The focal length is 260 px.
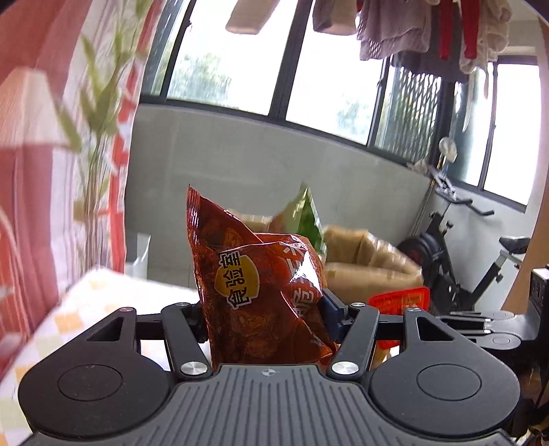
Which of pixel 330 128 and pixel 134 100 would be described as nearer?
pixel 134 100

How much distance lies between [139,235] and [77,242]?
0.61 m

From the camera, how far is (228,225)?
123mm

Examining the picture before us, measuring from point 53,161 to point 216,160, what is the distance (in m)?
1.08

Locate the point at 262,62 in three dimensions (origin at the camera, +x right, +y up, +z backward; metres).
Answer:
(-0.043, 1.068, -1.355)

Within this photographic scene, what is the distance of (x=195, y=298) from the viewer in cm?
54.0

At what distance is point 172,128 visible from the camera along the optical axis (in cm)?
125.0

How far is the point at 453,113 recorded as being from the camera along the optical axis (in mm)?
1660

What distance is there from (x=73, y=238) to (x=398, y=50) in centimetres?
153.6

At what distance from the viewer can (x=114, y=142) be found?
0.57m

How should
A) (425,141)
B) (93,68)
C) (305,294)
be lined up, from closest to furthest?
(305,294) < (93,68) < (425,141)

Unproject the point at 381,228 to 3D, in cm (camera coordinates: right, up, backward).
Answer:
(84.6, 3.3, -181.0)

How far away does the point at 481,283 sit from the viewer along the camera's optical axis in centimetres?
106.9

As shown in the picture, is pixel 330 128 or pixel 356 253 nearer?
pixel 356 253

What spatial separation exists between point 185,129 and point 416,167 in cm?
169.9

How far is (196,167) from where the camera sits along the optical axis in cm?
135.5

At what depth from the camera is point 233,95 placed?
1400mm
